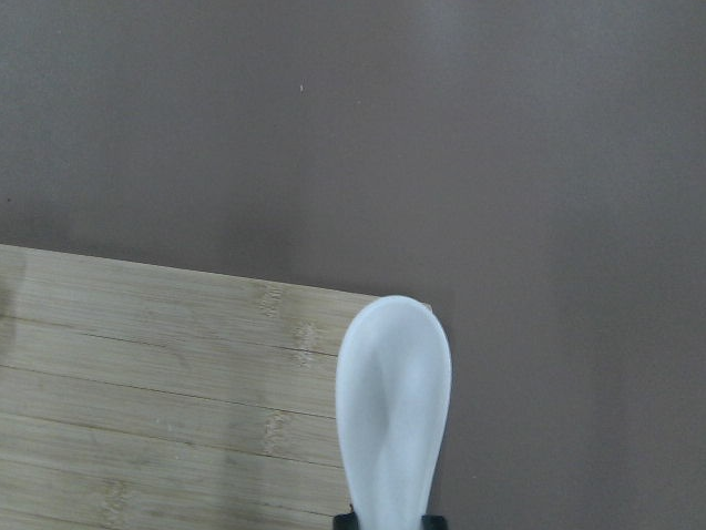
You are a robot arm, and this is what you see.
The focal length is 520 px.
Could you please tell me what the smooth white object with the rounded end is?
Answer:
It looks like a white spoon.
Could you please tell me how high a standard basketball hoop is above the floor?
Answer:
A standard basketball hoop is 10 feet, or about 3.05 metres, above the floor.
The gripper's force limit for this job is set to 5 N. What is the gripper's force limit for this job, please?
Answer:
It is 5 N.
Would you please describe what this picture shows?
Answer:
A white spoon-shaped object is seen over the corner of a light wooden board, which lies on a plain dark grey surface.
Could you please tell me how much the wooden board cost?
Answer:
Sorry, I can't tell its price.
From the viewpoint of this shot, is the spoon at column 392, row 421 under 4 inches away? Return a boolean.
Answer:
False
